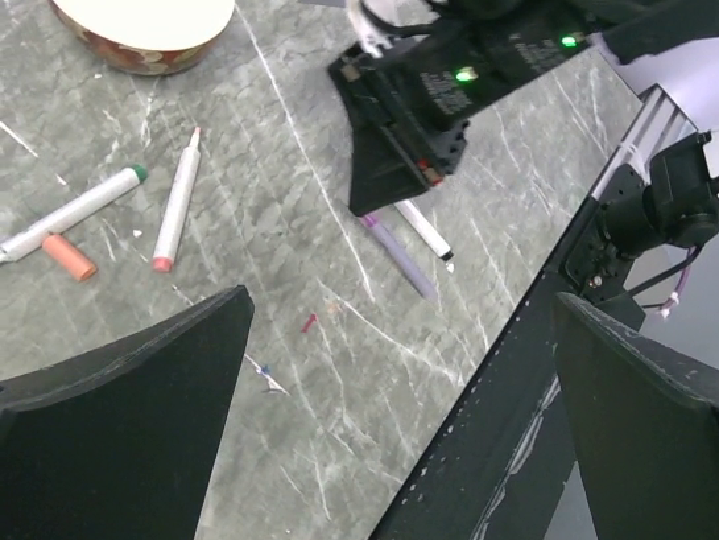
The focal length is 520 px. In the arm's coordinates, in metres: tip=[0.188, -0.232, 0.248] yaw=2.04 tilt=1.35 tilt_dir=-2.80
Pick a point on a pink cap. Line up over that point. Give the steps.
Pink cap: at (162, 264)
Going straight down, the gripper lands at: (242, 399)
Error right in the image ≈ -0.064 m
Error up in the image ≈ 0.079 m
Image right, in the arm's axes = (cos(yaw), sin(yaw)) = (cos(2.04), sin(2.04)) = (-0.452, 0.892)
Image up, in the arm's axes = (-sin(yaw), cos(yaw)) = (-0.892, -0.452)
Move = error right · image right + error up · image up = -0.064 · (-0.452, 0.892) + 0.079 · (-0.892, -0.452) = (-0.042, -0.093) m
Goal = tip + move = (0.188, -0.232) + (-0.042, -0.093) = (0.146, -0.325) m
Length of the move = √((-0.042)² + (-0.093)²) = 0.102 m
Lined up already (within 0.02 m)? 0.102 ≥ 0.02, so no
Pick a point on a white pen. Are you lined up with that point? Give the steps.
White pen: at (189, 164)
Going straight down, the gripper lands at: (242, 399)
Error right in the image ≈ -0.062 m
Error up in the image ≈ 0.156 m
Image right, in the arm's axes = (cos(yaw), sin(yaw)) = (cos(2.04), sin(2.04)) = (-0.452, 0.892)
Image up, in the arm's axes = (-sin(yaw), cos(yaw)) = (-0.892, -0.452)
Move = error right · image right + error up · image up = -0.062 · (-0.452, 0.892) + 0.156 · (-0.892, -0.452) = (-0.111, -0.126) m
Goal = tip + move = (0.188, -0.232) + (-0.111, -0.126) = (0.077, -0.358) m
Length of the move = √((-0.111)² + (-0.126)²) = 0.168 m
Lined up (within 0.02 m)? 0.168 ≥ 0.02, so no
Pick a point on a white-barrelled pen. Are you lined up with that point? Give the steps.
White-barrelled pen: at (409, 210)
Going straight down, the gripper lands at: (242, 399)
Error right in the image ≈ 0.114 m
Error up in the image ≈ 0.164 m
Image right, in the arm's axes = (cos(yaw), sin(yaw)) = (cos(2.04), sin(2.04)) = (-0.452, 0.892)
Image up, in the arm's axes = (-sin(yaw), cos(yaw)) = (-0.892, -0.452)
Move = error right · image right + error up · image up = 0.114 · (-0.452, 0.892) + 0.164 · (-0.892, -0.452) = (-0.198, 0.028) m
Goal = tip + move = (0.188, -0.232) + (-0.198, 0.028) = (-0.010, -0.204) m
Length of the move = √((-0.198)² + 0.028²) = 0.200 m
Lined up (within 0.02 m)? 0.200 ≥ 0.02, so no
